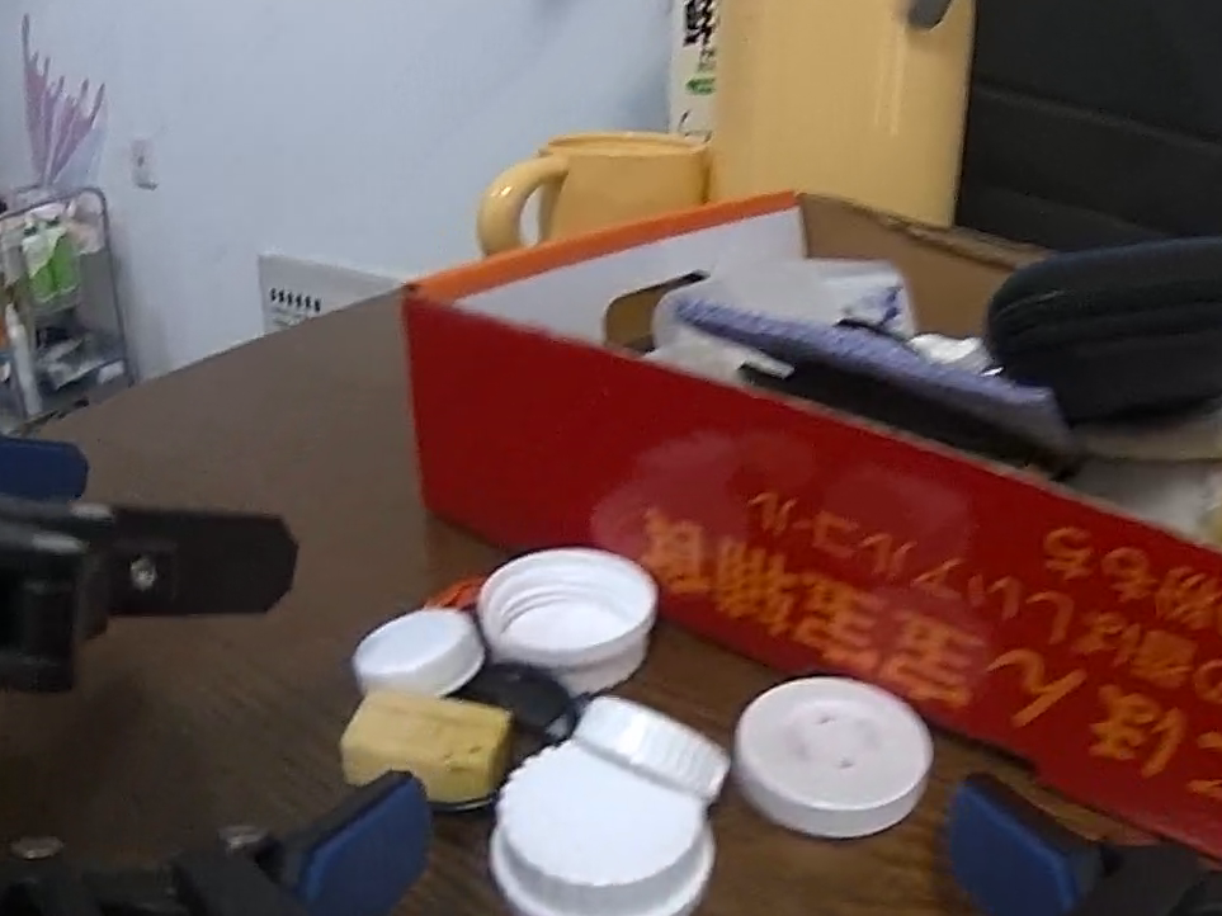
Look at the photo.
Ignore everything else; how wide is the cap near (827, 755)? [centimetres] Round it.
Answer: I'd put it at 4 cm.
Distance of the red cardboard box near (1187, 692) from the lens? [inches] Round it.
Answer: About 6 in from the camera.
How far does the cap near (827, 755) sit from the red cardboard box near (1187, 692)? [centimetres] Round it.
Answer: They're about 7 cm apart.
